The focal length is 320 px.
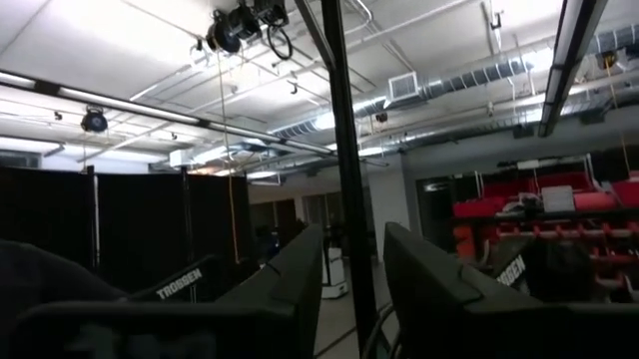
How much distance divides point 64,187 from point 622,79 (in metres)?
5.51

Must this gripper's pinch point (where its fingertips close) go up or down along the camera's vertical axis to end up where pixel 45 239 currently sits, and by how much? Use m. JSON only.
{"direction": "down", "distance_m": 0.290}

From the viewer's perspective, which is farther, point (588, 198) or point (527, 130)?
point (527, 130)

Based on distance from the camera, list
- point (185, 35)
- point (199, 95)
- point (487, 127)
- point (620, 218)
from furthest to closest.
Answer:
point (487, 127)
point (199, 95)
point (185, 35)
point (620, 218)

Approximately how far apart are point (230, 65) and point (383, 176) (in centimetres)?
304.3

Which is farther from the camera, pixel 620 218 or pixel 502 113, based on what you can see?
pixel 502 113

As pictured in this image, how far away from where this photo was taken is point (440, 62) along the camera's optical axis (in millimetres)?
3868

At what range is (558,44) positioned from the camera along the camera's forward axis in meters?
2.23

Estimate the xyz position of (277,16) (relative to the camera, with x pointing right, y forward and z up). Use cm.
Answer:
(-34.7, 256.0, 131.9)

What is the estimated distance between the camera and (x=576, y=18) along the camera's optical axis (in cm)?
190.6

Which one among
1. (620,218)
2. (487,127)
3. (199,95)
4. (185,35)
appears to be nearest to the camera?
(620,218)

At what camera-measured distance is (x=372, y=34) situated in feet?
10.59

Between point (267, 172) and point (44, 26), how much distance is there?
3216 millimetres

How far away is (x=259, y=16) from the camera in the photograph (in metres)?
2.57

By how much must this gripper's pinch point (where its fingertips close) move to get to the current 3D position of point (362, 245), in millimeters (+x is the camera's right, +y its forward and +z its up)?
(75, 548, -112)

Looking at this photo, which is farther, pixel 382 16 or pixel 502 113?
pixel 502 113

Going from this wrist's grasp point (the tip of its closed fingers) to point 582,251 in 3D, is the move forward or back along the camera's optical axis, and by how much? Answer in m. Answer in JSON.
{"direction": "forward", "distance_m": 0.312}

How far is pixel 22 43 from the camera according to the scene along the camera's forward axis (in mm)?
2752

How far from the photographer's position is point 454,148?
16.830 feet

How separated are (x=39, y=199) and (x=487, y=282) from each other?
7.452 ft

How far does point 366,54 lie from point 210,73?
5.738ft

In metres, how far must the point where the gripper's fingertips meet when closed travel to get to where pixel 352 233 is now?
0.56

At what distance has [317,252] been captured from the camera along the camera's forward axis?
82mm

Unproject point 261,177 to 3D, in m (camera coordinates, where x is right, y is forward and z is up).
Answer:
(-0.972, 5.280, 0.079)

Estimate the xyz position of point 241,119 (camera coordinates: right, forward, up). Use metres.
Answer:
(-1.156, 4.693, 0.912)

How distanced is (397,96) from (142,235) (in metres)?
3.19

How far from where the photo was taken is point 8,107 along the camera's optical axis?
11.535 feet
